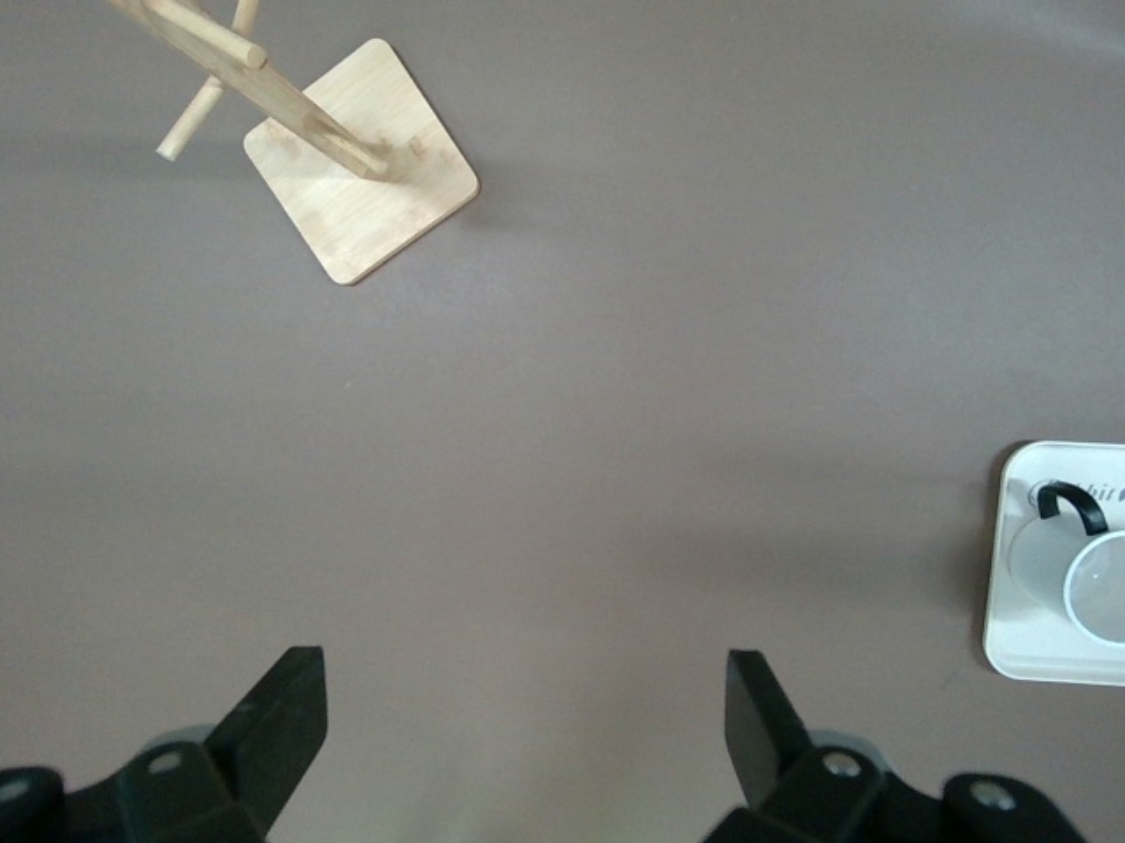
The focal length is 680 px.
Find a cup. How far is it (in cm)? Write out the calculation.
Position in the image: (1064, 557)
Edges: (1066, 483), (1066, 617)
Apparent span = 617 - 483 = 134 px
Physical span ≈ 10.7 cm
Depth = focal length × physical span / apparent span = 680 × 10.7 / 134 = 54.3 cm
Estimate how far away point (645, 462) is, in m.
0.628
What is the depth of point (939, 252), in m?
0.592
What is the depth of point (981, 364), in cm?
60.0
